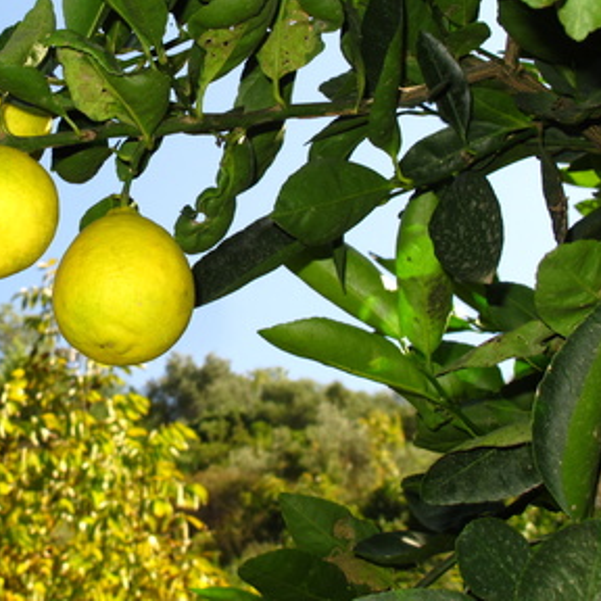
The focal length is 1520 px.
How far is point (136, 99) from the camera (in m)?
0.708
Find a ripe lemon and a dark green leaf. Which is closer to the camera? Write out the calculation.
Ripe lemon: pixel (124, 291), depth ≈ 73.3 cm
Dark green leaf: pixel (579, 410), depth ≈ 59.9 cm
Depths: 59.9 < 73.3
Closer: dark green leaf
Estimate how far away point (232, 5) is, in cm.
70.0
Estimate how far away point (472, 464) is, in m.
0.707
